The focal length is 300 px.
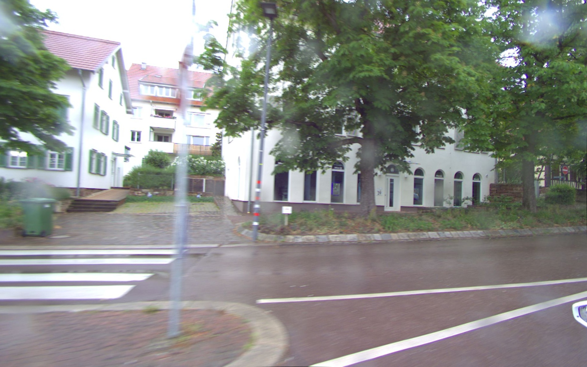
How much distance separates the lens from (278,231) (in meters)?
8.58

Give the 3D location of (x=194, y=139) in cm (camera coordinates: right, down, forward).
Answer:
(-1338, -588, 3981)

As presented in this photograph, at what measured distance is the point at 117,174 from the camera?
23.7 metres

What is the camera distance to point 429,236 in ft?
30.4

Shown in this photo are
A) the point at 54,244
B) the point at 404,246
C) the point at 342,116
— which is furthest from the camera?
the point at 342,116

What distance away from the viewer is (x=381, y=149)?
43.4 ft

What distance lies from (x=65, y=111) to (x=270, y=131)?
1157 centimetres

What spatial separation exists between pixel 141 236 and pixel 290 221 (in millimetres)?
4348

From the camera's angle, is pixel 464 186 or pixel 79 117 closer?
pixel 79 117

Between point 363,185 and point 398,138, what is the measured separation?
8.21 ft

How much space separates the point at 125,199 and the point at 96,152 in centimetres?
372

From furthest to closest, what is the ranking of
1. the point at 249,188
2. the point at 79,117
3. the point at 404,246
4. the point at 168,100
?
the point at 79,117
the point at 249,188
the point at 404,246
the point at 168,100

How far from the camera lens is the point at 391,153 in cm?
1175

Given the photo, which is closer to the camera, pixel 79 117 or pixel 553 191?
pixel 79 117

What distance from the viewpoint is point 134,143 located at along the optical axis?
33.4 metres

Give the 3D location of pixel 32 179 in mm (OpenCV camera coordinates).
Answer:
(-12895, -276, 14726)

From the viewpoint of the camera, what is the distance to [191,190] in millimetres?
20312

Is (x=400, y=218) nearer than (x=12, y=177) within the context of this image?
Yes

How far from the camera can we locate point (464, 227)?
10041mm

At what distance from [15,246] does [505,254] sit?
11.4 meters

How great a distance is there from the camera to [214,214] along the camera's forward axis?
13.5 meters

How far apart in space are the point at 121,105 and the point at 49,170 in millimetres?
9918

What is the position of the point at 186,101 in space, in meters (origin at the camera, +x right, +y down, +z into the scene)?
(-1.08, -0.80, 2.98)
